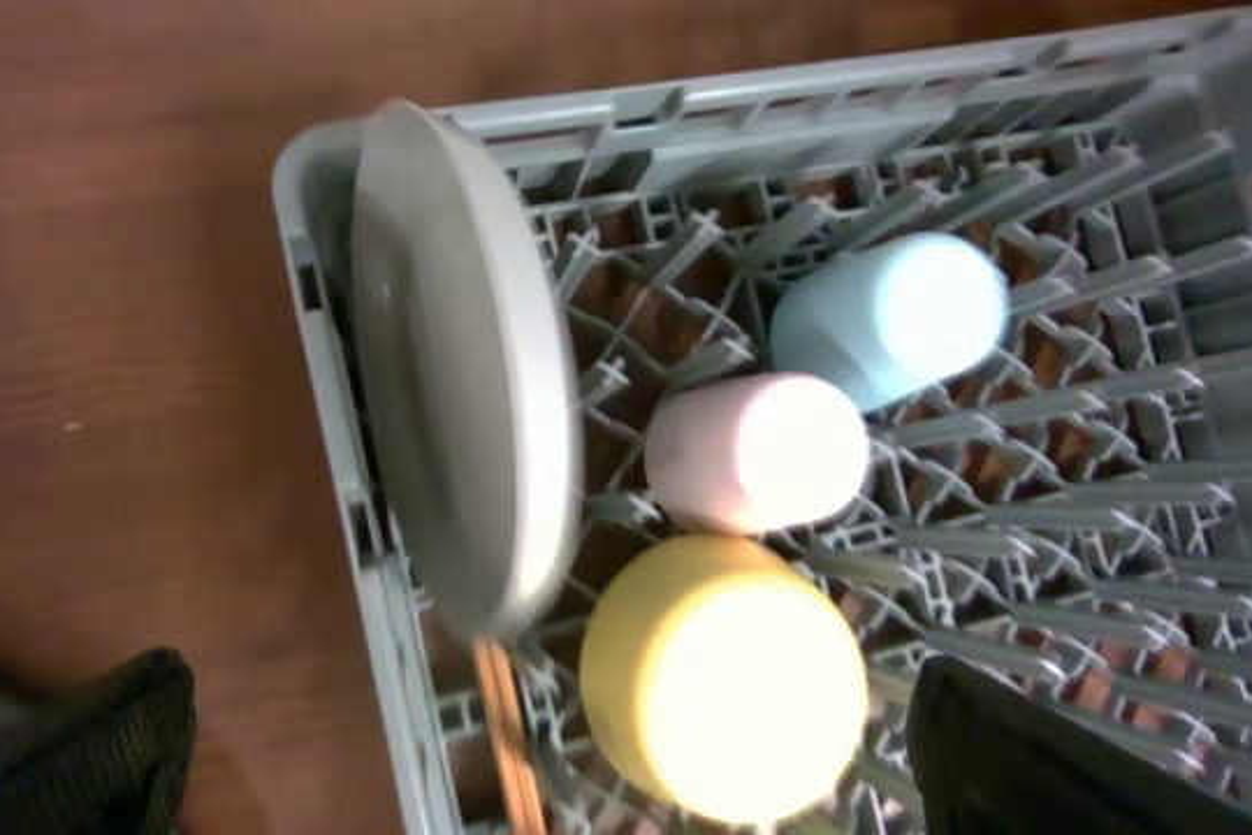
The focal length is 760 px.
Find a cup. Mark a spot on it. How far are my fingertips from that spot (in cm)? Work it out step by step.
Where the fingertips would meet: at (545, 691), depth ≈ 9.5 cm
Cup: at (756, 439), depth ≈ 28.7 cm
Ahead = object depth - fingertip depth = 28.7 - 9.5 = 19.2 cm
Right of the fingertips ≈ 8.0 cm
Down from the fingertips ≈ -2.5 cm
Total distance = sqrt(ahead^2 + right^2 + down^2) = sqrt(19.2^2 + 8.0^2 + (-2.5)^2) = 20.9 cm
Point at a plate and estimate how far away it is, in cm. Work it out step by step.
Position in the image: (457, 316)
Edge pixels: (421, 109), (513, 632)
Size in the image = sqrt((513 - 421)^2 + (632 - 109)^2) = 531 px
Physical size ≈ 15.9 cm
Distance from the camera = focal length * physical size / size in the image = 760 * 15.9 / 531 = 22.8 cm
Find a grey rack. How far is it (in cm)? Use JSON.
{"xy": [1056, 546], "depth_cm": 39.6}
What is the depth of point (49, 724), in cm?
7.1
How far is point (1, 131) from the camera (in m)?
0.36
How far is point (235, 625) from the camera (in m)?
0.35
